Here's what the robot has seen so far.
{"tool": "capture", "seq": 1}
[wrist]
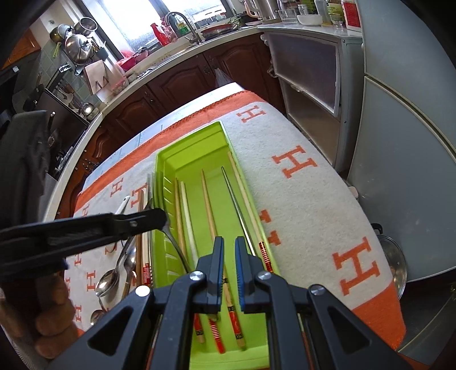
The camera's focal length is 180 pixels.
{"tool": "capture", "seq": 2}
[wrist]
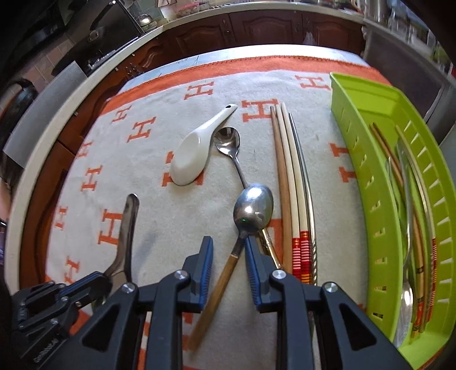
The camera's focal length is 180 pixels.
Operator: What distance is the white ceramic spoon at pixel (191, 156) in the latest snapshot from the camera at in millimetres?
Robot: It's roughly 159 mm from the lens.
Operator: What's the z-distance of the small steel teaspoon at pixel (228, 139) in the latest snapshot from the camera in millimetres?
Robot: Estimated at 168 mm.
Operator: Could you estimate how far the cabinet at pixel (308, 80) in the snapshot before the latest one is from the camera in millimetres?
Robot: About 574 mm.
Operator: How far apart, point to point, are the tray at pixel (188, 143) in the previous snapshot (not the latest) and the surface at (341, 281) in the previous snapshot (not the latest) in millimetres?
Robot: My estimate is 279 mm.
